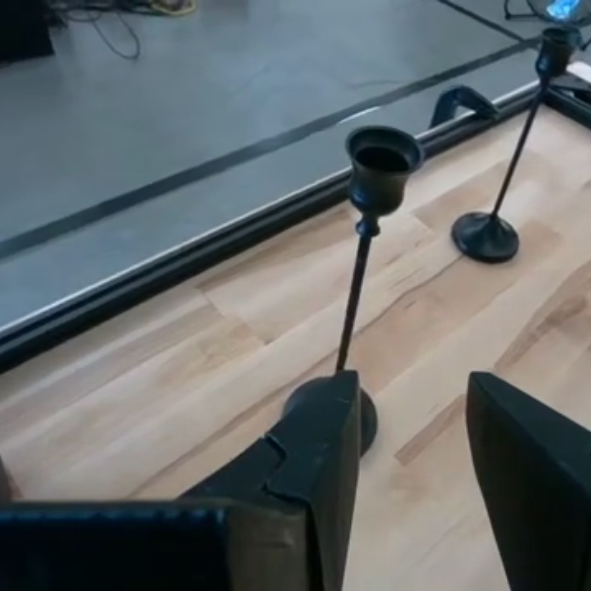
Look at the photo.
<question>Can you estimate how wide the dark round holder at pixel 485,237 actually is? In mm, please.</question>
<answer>~68 millimetres.</answer>
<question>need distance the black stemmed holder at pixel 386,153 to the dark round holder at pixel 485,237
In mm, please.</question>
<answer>~321 millimetres.</answer>
